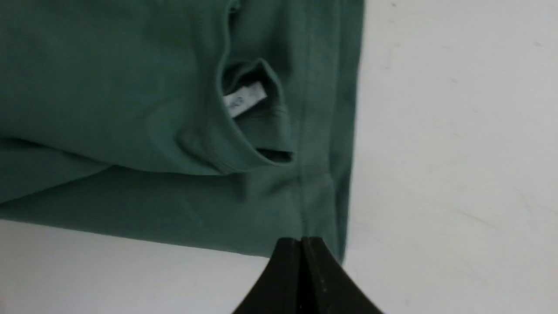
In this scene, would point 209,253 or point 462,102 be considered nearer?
point 462,102

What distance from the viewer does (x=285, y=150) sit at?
267mm

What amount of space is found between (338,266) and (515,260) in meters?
0.22

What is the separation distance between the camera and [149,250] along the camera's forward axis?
0.34m

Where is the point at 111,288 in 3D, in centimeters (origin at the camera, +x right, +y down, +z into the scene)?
(-15.6, 11.0, 35.3)

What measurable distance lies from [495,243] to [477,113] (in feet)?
0.29

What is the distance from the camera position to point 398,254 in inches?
11.16

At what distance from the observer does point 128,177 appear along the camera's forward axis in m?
0.30

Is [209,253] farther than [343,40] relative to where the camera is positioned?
Yes

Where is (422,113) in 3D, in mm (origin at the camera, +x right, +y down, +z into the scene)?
(92, -34, 270)

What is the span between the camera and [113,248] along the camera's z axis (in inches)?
13.71

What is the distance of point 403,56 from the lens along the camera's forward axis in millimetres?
269

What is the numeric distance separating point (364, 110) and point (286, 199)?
0.273 ft

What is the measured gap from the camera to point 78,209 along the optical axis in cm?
31.1

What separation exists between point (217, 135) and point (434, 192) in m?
0.15

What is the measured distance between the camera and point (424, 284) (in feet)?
0.92

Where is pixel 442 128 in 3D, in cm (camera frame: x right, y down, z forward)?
(10.5, -2.4, 26.8)

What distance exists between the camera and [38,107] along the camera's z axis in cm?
29.7

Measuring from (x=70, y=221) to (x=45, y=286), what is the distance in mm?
104

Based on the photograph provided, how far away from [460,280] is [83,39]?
1.055 ft
